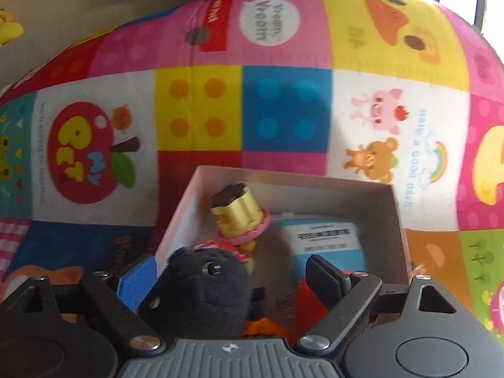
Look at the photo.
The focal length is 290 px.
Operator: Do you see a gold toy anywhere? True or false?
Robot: True
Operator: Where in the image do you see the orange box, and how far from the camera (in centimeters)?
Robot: The camera can't see the orange box from here.
